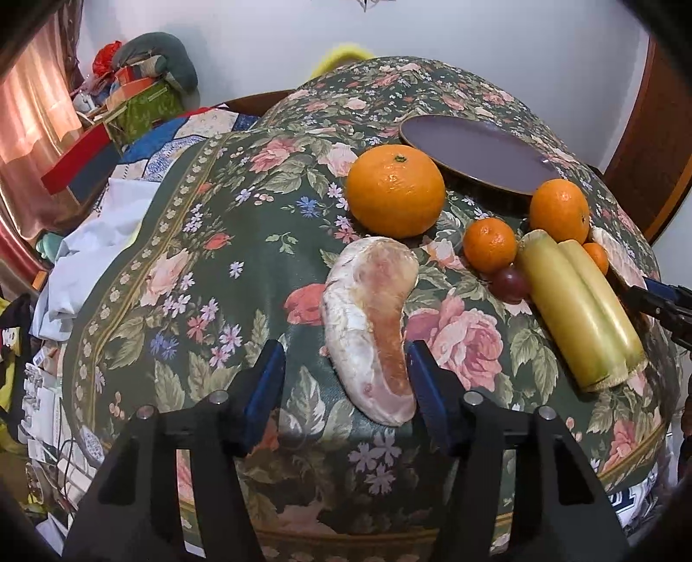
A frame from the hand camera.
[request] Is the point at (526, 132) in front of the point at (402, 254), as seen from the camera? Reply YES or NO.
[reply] NO.
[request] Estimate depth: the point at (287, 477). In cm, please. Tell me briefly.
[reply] The distance from the camera to the point at (287, 477) is 8.9 cm.
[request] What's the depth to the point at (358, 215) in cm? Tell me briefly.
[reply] Along the camera's viewing axis, the point at (358, 215) is 16.4 cm out.
